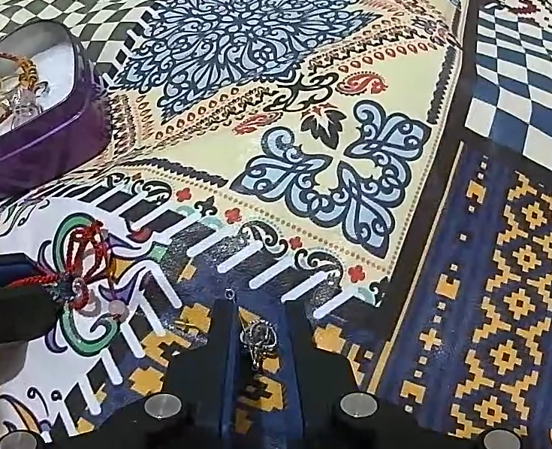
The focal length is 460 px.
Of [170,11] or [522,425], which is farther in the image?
[170,11]

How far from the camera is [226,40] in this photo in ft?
0.706

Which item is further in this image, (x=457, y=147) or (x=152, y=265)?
(x=457, y=147)

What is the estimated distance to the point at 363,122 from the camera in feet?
0.496

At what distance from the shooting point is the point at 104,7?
0.264 metres

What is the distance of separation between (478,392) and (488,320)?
0.023 meters

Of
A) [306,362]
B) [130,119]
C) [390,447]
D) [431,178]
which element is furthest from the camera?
[130,119]

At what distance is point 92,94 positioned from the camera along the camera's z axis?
0.189 m

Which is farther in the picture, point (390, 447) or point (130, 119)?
point (130, 119)

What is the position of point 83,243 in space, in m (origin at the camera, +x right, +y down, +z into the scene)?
(-0.059, 0.006, 0.135)

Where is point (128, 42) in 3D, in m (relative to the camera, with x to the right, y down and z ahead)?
(-0.082, -0.101, 0.235)

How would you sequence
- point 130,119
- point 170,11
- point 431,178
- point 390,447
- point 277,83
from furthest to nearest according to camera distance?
point 170,11, point 130,119, point 277,83, point 431,178, point 390,447

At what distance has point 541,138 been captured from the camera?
15.6cm

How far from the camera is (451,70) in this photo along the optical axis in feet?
0.540

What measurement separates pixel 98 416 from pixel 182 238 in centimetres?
5.7

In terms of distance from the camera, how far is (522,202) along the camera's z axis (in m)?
0.148

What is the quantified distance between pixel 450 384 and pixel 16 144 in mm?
189

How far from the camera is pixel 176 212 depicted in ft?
0.456

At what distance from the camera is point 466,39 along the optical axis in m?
0.195

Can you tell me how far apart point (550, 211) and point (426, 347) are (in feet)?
0.234

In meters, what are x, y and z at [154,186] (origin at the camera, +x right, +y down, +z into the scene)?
(-0.039, -0.012, 0.145)

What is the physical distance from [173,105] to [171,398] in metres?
0.155

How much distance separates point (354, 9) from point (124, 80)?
124 mm
